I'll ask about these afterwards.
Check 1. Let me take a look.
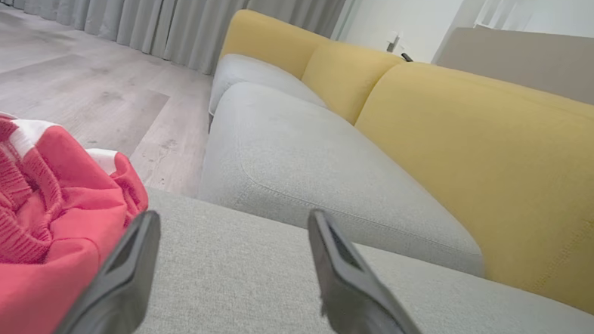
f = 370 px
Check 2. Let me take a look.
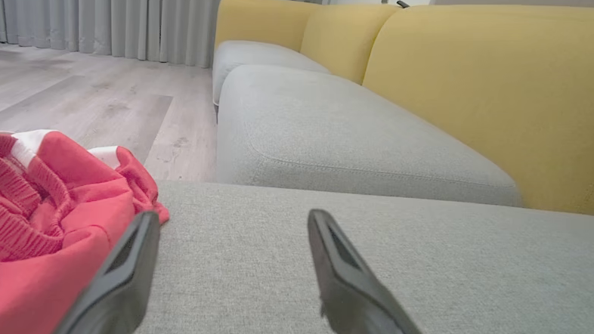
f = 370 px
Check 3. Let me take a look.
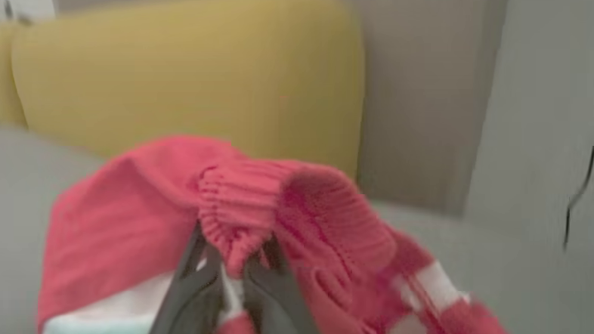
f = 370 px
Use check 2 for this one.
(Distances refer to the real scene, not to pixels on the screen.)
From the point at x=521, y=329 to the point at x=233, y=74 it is 1.33 m.
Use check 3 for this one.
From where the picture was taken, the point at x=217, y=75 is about 0.61 m away.
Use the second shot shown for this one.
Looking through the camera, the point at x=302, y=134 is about 0.74 m away.
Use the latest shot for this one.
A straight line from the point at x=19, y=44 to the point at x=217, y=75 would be 0.92 m long.
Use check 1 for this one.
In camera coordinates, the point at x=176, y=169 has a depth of 1.35 m.
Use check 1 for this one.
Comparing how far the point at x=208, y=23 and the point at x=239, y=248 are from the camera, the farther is the point at x=208, y=23.
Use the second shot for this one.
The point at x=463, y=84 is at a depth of 1.08 m.
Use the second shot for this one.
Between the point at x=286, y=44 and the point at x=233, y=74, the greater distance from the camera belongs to the point at x=286, y=44.
